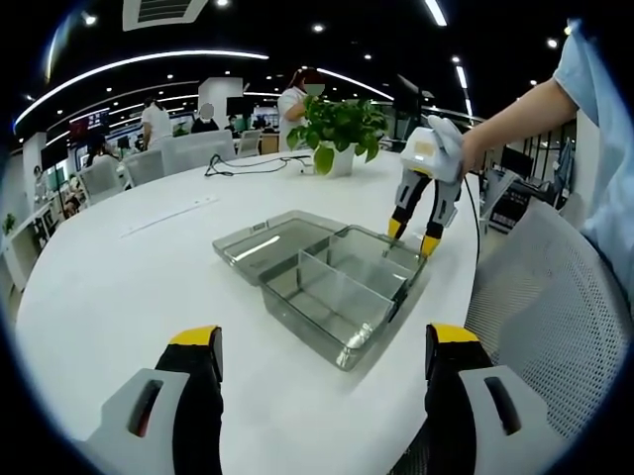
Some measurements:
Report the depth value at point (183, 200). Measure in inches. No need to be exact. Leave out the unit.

19

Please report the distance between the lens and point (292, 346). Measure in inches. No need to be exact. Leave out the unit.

7

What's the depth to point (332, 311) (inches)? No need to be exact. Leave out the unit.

8

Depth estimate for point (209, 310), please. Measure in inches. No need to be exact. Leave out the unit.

8

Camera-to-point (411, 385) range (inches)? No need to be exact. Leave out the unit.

5

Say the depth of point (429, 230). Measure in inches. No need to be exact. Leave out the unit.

11

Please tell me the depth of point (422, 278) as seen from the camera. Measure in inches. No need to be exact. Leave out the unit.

10

